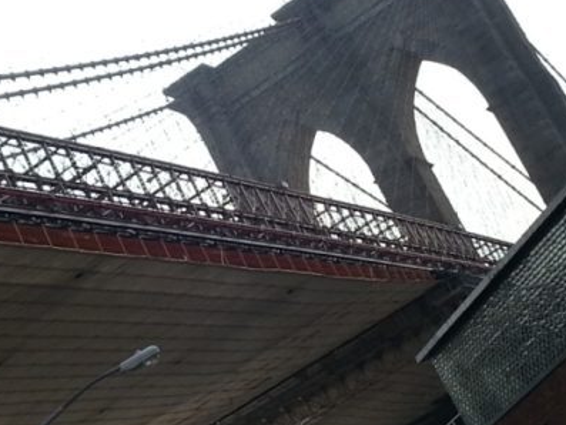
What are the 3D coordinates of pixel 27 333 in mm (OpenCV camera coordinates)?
(-5603, 2648, 40547)

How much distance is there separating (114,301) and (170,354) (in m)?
8.26

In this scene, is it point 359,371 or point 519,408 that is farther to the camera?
point 359,371

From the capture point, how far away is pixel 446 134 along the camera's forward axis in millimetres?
78648

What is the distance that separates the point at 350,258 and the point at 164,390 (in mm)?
6671

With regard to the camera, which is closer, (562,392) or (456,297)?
(562,392)

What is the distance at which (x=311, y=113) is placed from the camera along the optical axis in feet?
241

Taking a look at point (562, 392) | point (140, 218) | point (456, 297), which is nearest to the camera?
point (562, 392)

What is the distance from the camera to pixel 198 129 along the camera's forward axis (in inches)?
2947

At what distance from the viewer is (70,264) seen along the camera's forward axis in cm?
3758

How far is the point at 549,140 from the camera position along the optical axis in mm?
66389

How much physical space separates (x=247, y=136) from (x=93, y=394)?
2721 cm

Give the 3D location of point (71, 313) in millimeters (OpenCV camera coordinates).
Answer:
(-4676, 2230, 40971)

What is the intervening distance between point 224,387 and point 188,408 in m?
1.35

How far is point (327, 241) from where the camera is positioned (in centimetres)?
5101

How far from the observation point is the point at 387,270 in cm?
5608

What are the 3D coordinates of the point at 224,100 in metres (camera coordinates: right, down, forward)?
(-2.34, -4.48, 74.23)

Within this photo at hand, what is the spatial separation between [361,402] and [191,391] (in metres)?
14.3

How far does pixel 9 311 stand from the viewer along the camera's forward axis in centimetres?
3854

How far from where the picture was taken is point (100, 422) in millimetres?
52245

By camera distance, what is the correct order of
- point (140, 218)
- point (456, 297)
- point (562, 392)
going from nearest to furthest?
point (562, 392) → point (140, 218) → point (456, 297)

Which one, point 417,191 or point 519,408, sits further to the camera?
point 417,191

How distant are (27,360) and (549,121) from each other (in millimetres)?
29225
